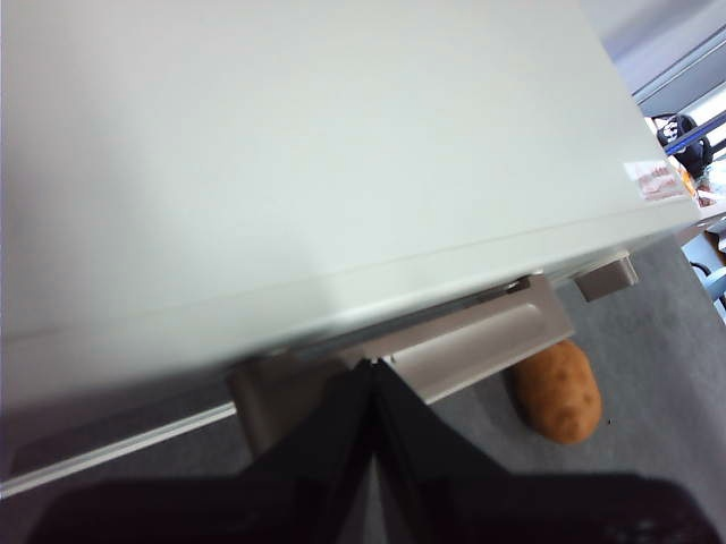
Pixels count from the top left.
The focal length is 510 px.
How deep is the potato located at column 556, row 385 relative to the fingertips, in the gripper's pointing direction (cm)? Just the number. 24.3
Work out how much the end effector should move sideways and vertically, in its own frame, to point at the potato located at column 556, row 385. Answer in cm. right by 14.4 / down by 15.4
